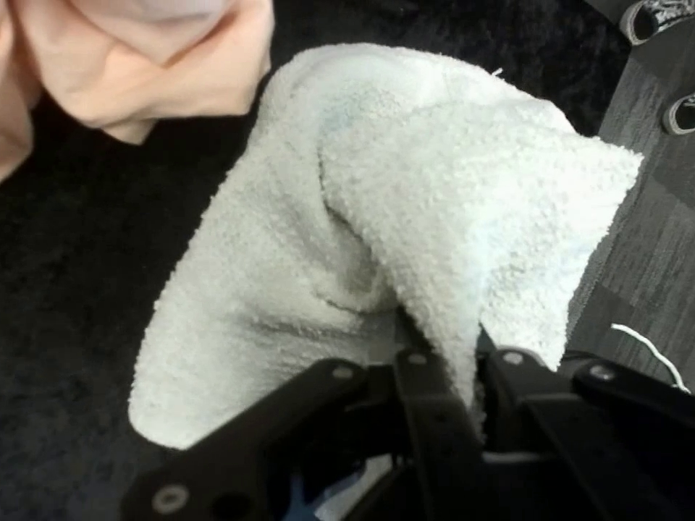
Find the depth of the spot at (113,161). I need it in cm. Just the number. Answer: 20.7
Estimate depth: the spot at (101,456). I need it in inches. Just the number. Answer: 8.5
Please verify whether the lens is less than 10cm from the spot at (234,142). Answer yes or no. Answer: no
